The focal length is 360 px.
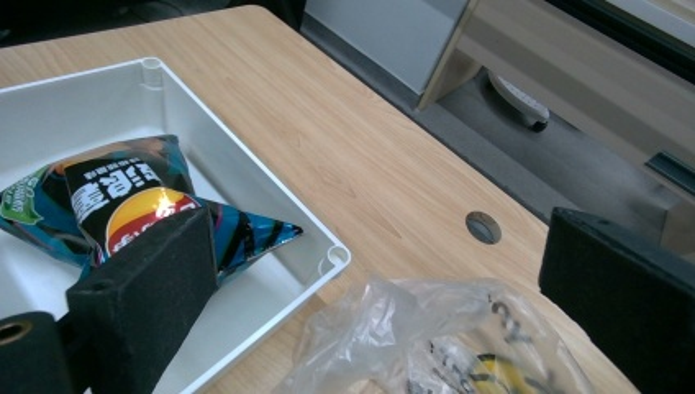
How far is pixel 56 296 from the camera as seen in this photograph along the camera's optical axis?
27.7 cm

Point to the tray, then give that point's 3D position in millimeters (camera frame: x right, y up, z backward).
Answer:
(246, 156), at (-89, 35, -315)

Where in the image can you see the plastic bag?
(426, 345)

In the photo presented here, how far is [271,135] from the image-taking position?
0.449 metres

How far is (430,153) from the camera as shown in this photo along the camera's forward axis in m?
0.507

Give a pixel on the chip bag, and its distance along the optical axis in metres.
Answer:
(123,197), 0.222 metres

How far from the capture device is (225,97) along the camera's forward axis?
0.471m

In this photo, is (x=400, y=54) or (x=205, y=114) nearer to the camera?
(x=205, y=114)

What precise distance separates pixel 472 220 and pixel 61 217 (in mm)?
411

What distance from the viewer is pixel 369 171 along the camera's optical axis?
1.492ft

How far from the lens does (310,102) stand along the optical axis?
1.669ft

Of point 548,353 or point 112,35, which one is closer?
point 548,353

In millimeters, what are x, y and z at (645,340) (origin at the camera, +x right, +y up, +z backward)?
(56, -27, -67)

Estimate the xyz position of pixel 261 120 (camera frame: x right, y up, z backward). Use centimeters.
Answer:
(-11.0, 9.8, -46.1)

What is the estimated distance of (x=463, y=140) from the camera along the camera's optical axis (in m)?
1.564

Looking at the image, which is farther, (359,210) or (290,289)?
(359,210)

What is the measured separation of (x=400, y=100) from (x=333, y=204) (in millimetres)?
1312

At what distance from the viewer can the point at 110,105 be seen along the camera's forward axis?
355 mm

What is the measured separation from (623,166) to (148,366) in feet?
7.341

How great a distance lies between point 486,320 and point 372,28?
4.900 ft
